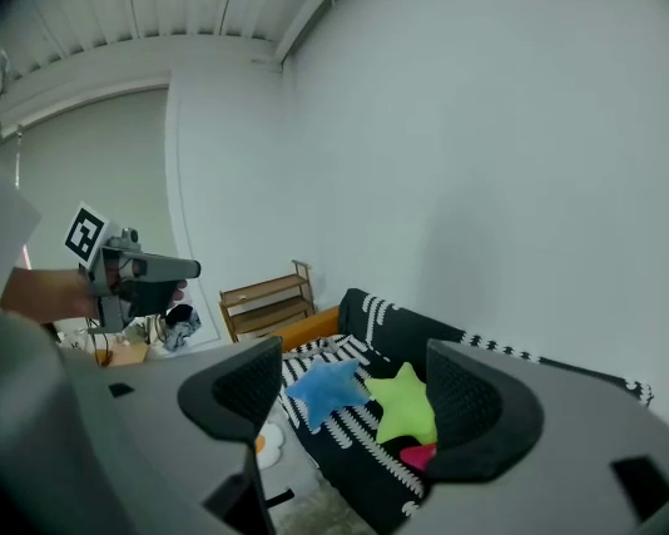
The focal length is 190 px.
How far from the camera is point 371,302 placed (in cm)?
110.3

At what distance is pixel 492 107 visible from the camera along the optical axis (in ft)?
1.105

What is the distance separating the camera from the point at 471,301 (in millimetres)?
622

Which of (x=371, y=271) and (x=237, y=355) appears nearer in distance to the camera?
(x=237, y=355)

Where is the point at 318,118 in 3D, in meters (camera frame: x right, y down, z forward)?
(-0.132, -1.036, 1.092)

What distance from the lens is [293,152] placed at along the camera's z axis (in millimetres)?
1484

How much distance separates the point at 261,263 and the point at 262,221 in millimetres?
363

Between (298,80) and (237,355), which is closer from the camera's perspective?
(237,355)

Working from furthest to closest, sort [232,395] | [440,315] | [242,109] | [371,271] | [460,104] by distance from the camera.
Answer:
1. [242,109]
2. [371,271]
3. [440,315]
4. [460,104]
5. [232,395]

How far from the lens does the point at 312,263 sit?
1.692 meters

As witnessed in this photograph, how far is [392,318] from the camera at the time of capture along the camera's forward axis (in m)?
0.958

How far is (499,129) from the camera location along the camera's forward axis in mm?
355

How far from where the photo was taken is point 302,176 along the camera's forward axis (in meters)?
1.451

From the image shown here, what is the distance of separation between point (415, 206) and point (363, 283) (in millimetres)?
592

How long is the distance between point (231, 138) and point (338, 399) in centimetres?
185.5

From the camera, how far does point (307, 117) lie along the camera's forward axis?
1.194 m

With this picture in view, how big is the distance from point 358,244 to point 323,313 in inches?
20.44

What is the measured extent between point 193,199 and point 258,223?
55.0 centimetres

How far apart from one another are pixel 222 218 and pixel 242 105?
984 mm

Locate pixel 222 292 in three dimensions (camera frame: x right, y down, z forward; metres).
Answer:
(-0.908, 0.214, 1.439)

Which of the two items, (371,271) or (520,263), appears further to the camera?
(371,271)

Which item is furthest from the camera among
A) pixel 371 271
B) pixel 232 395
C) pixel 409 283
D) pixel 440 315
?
pixel 371 271

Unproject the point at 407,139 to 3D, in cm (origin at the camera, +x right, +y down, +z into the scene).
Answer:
(29.9, -53.0, 64.3)
